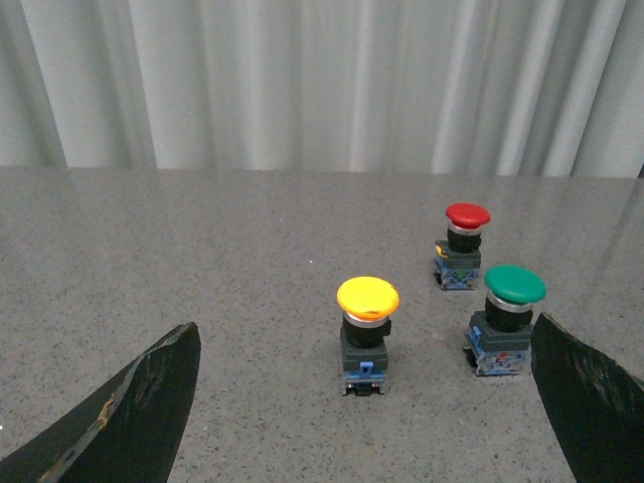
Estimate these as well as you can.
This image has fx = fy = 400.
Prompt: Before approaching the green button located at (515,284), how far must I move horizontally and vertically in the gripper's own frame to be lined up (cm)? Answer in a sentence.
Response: To line the gripper up with the green button located at (515,284) in its own frame, it should move 11.6 cm right and 8.4 cm down.

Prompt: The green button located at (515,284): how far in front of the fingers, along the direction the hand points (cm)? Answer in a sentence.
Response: Along the tool axis, the green button located at (515,284) sits beyond the tool tip by 13.5 cm.

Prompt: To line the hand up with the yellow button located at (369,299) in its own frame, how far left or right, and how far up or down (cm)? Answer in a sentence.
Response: In the gripper frame, pointing the fingers straight at the yellow button located at (369,299) calls for a shift of 1.9 cm right and 8.2 cm down.

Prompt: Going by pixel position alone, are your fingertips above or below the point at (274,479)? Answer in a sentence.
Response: The fingertips appear above the point at (274,479) in the frame.

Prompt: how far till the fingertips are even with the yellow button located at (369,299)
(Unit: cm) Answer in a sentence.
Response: The yellow button located at (369,299) lies ahead of the gripper tips, along the gripper axis, by 11.7 cm.

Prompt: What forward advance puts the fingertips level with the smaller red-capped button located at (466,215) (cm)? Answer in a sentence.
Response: Moving straight along its axis, the tool tip reaches the level of the smaller red-capped button located at (466,215) after 23.5 cm.

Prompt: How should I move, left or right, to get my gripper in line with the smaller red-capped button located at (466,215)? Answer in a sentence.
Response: In the photo, the smaller red-capped button located at (466,215) is found to the right of the gripper.

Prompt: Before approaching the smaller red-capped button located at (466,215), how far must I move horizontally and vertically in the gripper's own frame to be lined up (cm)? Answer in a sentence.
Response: To center the smaller red-capped button located at (466,215) on the tool axis, the gripper moves 11.5 cm right and 8.3 cm down.

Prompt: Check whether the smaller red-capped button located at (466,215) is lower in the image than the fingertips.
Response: No.

